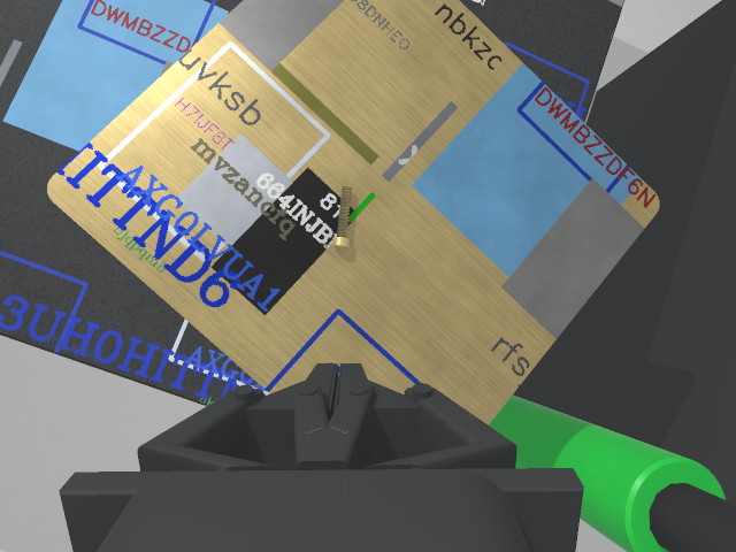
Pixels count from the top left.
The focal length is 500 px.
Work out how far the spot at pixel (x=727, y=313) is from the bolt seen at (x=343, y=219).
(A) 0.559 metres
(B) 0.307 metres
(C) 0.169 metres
(A) 0.559 metres
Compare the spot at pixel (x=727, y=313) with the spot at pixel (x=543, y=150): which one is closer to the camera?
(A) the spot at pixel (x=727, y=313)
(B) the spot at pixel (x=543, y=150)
(B) the spot at pixel (x=543, y=150)
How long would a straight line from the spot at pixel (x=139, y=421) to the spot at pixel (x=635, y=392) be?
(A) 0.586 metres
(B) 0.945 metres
(B) 0.945 metres
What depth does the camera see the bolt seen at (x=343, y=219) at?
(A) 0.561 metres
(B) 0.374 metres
(B) 0.374 metres
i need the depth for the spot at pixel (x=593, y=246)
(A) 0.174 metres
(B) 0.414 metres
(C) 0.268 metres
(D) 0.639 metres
(B) 0.414 metres
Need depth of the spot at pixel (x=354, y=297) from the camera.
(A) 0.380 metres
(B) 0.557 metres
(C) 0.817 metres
(A) 0.380 metres
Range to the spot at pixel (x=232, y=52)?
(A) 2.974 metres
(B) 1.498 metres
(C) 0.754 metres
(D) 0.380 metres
(D) 0.380 metres
